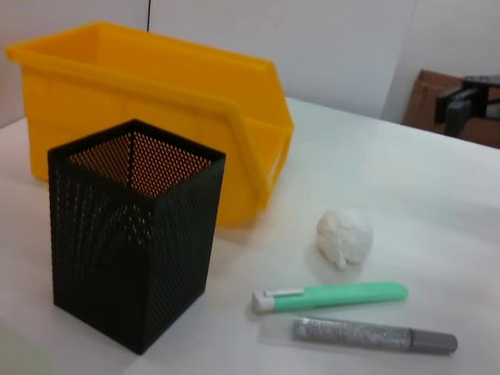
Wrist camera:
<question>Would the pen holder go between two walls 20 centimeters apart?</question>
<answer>Yes.</answer>
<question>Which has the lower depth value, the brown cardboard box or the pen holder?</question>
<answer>The pen holder.</answer>
